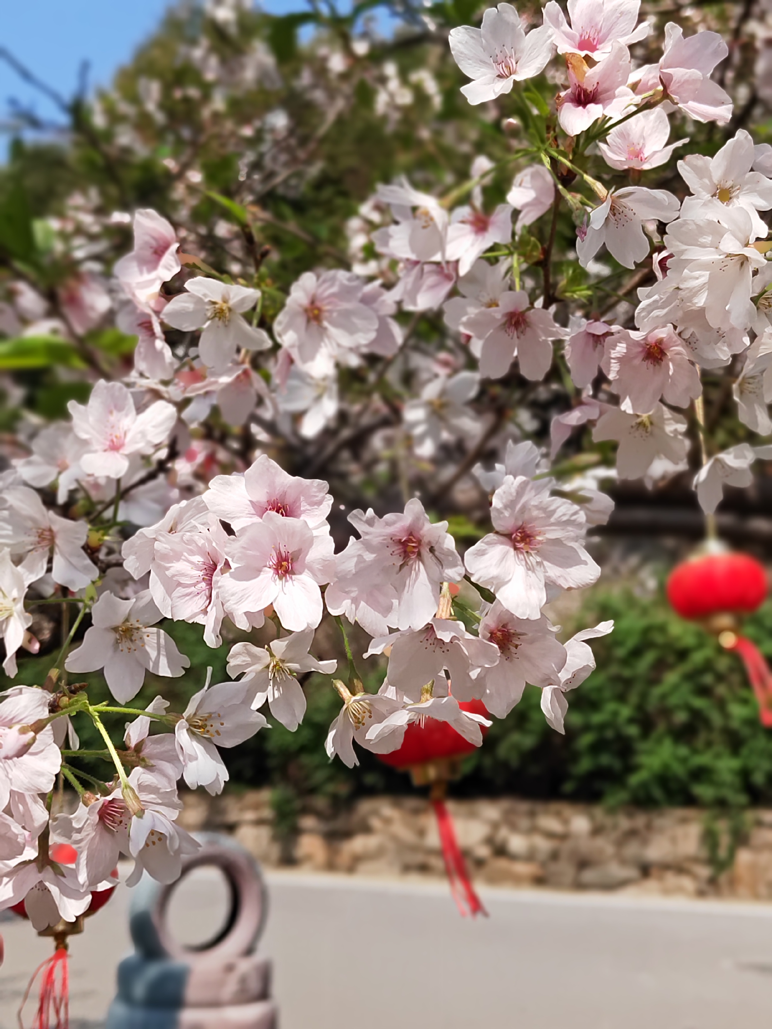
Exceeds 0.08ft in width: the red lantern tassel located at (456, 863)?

Yes.

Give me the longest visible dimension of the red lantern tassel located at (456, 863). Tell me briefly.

It comes to about 0.8ft.

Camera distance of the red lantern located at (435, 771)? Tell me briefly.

Approximately 9.8ft.

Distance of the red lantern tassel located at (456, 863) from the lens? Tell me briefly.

That's 9.3ft.

